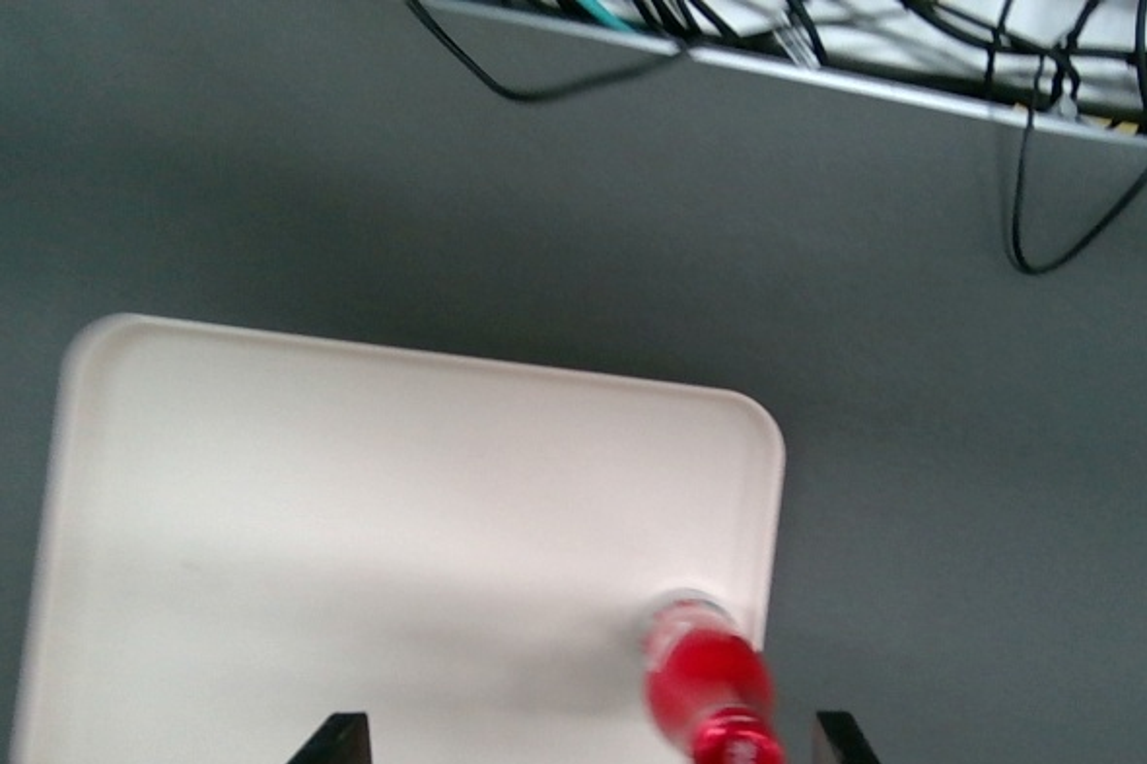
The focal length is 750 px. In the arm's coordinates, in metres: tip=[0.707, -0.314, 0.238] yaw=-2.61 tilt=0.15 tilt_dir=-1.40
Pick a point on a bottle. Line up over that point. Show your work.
Bottle: pixel (710, 698)
Going straight down, the gripper lands at: (591, 579)
Gap right in the image: about 0.038 m
Gap up in the image: about -0.021 m
Image right, in the arm's axes = (cos(yaw), sin(yaw)) = (cos(-2.61), sin(-2.61)) = (-0.862, -0.507)
Image up, in the arm's axes = (-sin(yaw), cos(yaw)) = (0.507, -0.862)
Move = gap right * image right + gap up * image up = 0.038 * (-0.862, -0.507) + (-0.021) * (0.507, -0.862) = (-0.043, -0.001) m
Target = tip + move = (0.707, -0.314) + (-0.043, -0.001) = (0.664, -0.315) m
Distance to move = sqrt((-0.043)^2 + (-0.001)^2) = 0.043 m
Already lined up (within 0.02 m)? 0.043 >= 0.02, so no
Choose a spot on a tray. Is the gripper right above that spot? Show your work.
Tray: pixel (350, 566)
Going straight down, the gripper lands at: (591, 579)
Gap right in the image: about -0.122 m
Gap up in the image: about 0.010 m
Image right, in the arm's axes = (cos(yaw), sin(yaw)) = (cos(-2.61), sin(-2.61)) = (-0.862, -0.507)
Image up, in the arm's axes = (-sin(yaw), cos(yaw)) = (0.507, -0.862)
Move = gap right * image right + gap up * image up = -0.122 * (-0.862, -0.507) + 0.010 * (0.507, -0.862) = (0.110, 0.053) m
Target = tip + move = (0.707, -0.314) + (0.110, 0.053) = (0.817, -0.261) m
Distance to move = sqrt(0.110^2 + 0.053^2) = 0.122 m
Lined up (within 0.02 m)? 0.122 >= 0.02, so no
